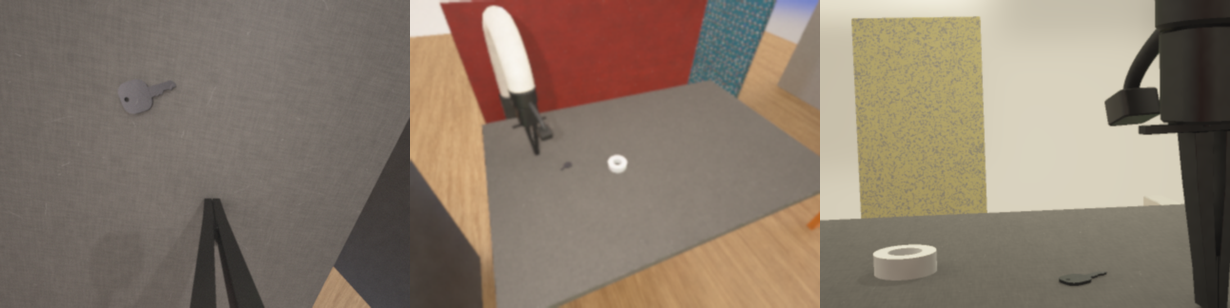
Q1. Which is closer: the point at <261, 168>, the key located at <140, 94>?
A1. The key located at <140, 94>.

Q2. How far does the point at <13, 0> sit from the key located at <140, 94> (meters)? Roughly is fine.
A2. About 0.10 metres.

Q3. Compute the depth of the point at <406, 213> in camera coordinates. (in meters) Roughly is fine.
A3. About 0.31 metres.

Q4. distance camera the point at <190, 115>
(in meters) Roughly is fine.
A4. About 0.13 metres.

